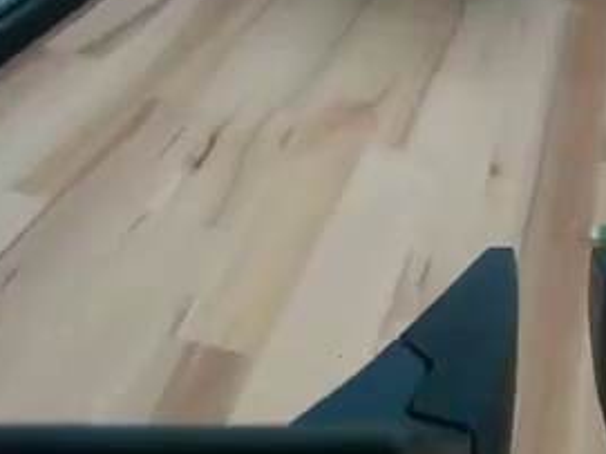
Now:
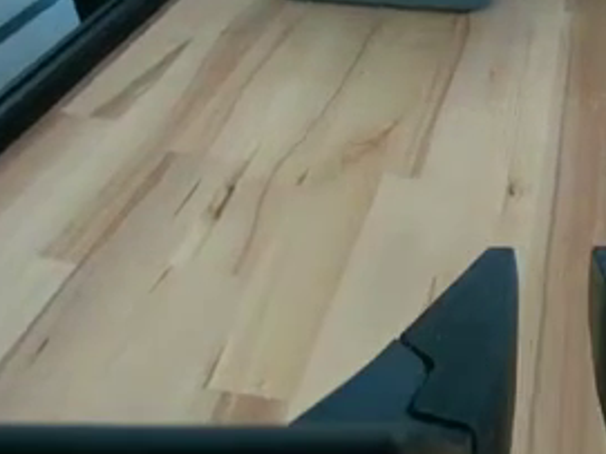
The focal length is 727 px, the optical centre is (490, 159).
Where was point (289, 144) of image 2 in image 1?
[276, 102]
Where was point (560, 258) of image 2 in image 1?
[538, 243]
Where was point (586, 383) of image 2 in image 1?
[553, 365]
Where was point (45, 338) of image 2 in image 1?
[13, 272]
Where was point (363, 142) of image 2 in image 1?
[351, 107]
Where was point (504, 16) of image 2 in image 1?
out of view
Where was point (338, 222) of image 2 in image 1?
[320, 185]
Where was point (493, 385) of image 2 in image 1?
on the gripper
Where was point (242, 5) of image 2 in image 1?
out of view
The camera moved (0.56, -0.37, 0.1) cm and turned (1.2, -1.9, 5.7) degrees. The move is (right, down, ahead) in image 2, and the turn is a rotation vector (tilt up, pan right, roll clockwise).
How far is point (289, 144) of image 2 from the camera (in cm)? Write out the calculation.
In image 1: (276, 102)
Lens distortion: small
Corrected for the turn = (276, 102) rotated by (-1.2, 1.9, -5.7) degrees = (298, 138)
Shift in x = 298 − 289 = 9 px, too small to triangulate
Depth ≈ 44.7 cm
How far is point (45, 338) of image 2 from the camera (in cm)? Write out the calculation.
In image 1: (13, 272)
Lens distortion: small
Corrected for the turn = (13, 272) rotated by (-1.2, 1.9, -5.7) degrees = (59, 330)
Shift in x = 59 − 45 = 14 px
Pixels from centre = 59 − 490 = -431 px
Depth = (focal length × move right − pixels from centre × move ahead) / shift = (727 × 0.56 − (-431) × 0.1) / 14 = (407.12 − (-43.1)) / 14 = 450.22 / 14 = 32.2 cm
